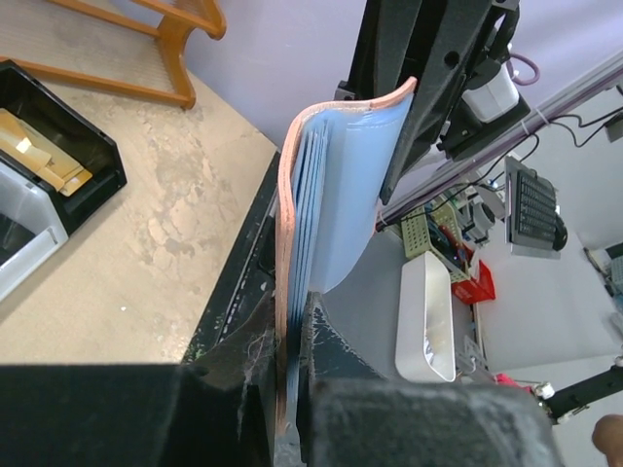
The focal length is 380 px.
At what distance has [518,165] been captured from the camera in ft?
2.509

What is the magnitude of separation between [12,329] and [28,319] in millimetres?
17

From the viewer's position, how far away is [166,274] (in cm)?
53.7

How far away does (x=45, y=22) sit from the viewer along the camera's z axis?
0.595 meters

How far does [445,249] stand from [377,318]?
333 millimetres

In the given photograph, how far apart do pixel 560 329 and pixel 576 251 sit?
0.643 metres

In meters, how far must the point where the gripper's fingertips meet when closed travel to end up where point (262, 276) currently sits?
0.523

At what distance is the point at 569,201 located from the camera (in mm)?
2700

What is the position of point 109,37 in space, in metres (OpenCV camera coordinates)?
(-0.374, -0.361, 0.677)

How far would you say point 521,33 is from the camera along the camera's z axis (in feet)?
2.287

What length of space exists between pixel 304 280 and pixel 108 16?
771 millimetres

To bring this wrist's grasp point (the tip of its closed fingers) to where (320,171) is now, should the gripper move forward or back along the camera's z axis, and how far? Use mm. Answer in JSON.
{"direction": "back", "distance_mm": 20}

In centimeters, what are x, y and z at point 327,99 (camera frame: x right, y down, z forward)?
(2.5, -30.5, 84.0)

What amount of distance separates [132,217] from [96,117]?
0.583 ft

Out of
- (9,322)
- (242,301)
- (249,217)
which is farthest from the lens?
(249,217)

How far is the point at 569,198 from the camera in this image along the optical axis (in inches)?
105.56

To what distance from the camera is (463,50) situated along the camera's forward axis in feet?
0.631

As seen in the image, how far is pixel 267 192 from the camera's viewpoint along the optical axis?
0.790 metres

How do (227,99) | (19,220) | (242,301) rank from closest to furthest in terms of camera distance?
(19,220) < (242,301) < (227,99)

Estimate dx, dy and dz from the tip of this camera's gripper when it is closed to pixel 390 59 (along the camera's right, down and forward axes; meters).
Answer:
(0.047, -0.117, 0.047)

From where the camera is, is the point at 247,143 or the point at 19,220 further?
the point at 247,143

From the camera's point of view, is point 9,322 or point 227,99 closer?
point 9,322

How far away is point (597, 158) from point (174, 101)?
2.736 meters

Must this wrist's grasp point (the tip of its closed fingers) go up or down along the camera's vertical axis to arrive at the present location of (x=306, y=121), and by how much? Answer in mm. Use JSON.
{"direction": "up", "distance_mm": 65}

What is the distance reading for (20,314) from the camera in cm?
39.6

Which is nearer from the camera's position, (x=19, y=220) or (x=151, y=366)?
(x=151, y=366)

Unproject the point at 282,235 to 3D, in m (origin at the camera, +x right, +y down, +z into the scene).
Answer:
(-0.010, 0.000, 0.111)
